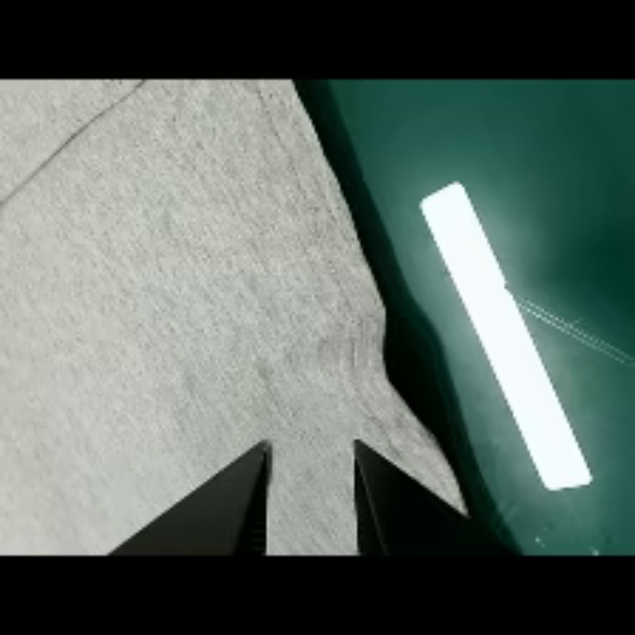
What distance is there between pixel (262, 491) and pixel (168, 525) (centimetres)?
3.8 centimetres
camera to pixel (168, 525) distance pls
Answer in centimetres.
11.8 centimetres
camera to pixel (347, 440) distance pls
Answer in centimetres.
27.3 centimetres
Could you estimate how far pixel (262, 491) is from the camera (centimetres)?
15.1 centimetres
